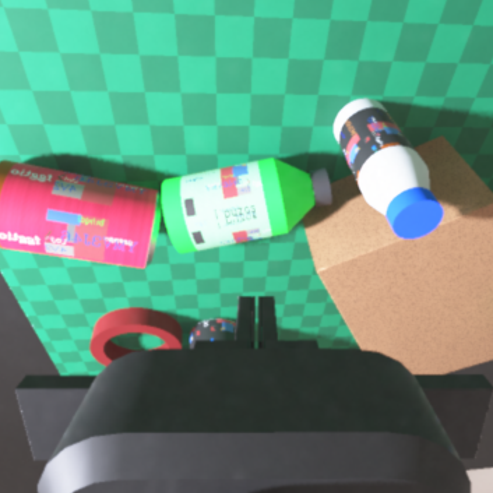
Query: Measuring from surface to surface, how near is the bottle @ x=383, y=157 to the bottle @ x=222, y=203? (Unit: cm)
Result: 1.8 cm.
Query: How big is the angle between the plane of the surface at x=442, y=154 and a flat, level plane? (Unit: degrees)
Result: 90°.
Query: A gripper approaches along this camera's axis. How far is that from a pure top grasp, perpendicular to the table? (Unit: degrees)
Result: 44°.
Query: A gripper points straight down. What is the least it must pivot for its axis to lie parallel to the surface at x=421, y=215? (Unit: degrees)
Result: 90°.
